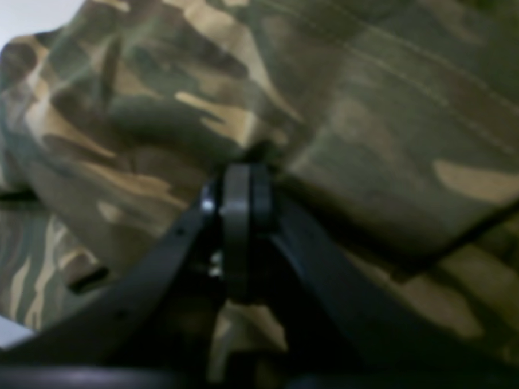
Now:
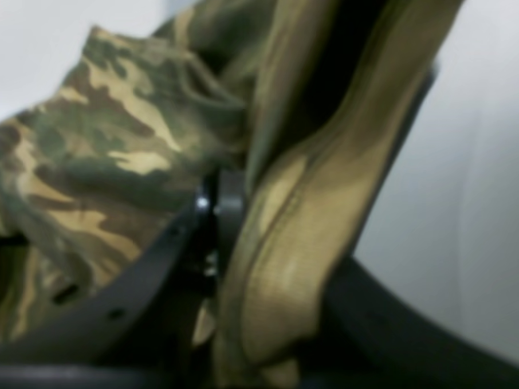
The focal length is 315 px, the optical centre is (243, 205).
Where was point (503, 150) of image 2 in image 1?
out of view
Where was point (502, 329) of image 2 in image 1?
out of view
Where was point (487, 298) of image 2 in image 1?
out of view
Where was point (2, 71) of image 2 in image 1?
out of view
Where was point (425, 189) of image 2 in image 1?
out of view
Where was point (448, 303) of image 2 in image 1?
out of view
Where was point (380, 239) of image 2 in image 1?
out of view
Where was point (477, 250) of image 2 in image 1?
out of view
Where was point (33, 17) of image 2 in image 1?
out of view
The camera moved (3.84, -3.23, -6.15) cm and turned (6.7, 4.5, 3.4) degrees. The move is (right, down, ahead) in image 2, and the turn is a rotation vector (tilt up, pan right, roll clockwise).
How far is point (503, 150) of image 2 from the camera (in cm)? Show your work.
Match in image 1: out of view, so can't triangulate
Depth ≈ 12.3 cm
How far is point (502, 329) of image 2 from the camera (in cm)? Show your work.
Match in image 1: out of view, so can't triangulate
Depth ≈ 12.0 cm
